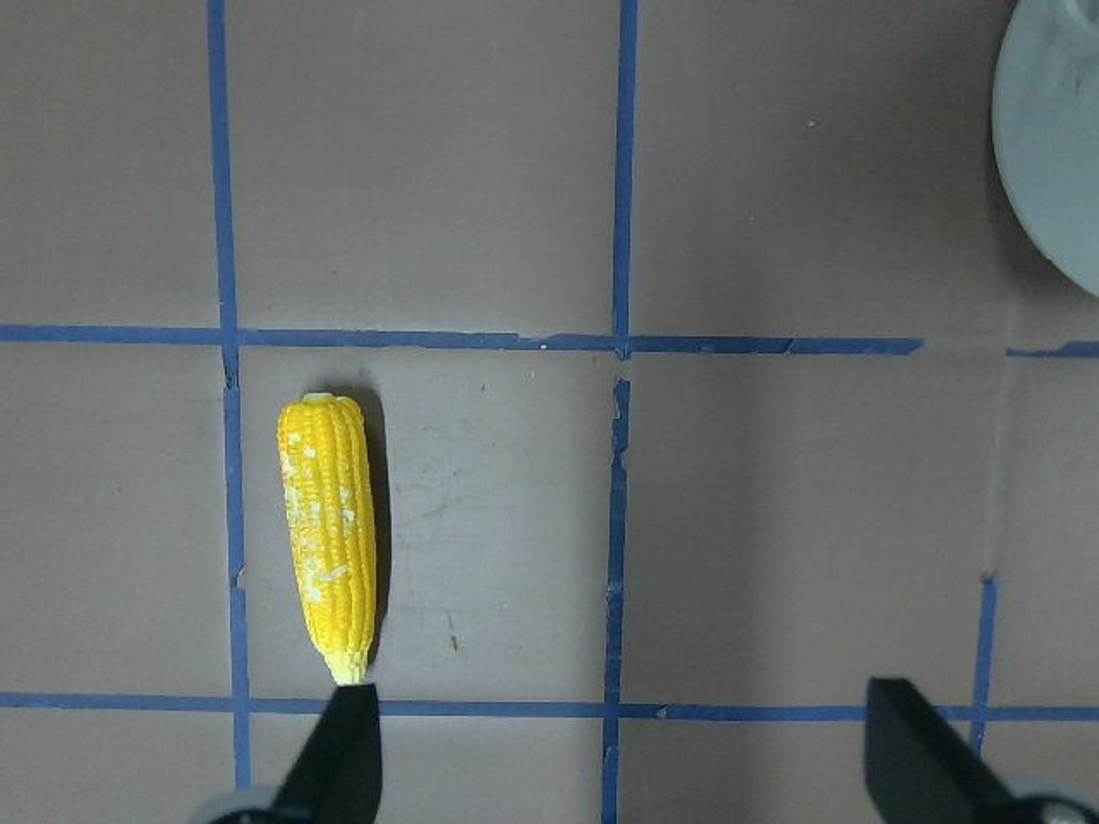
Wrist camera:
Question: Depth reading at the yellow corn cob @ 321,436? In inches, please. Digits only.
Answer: 17.7

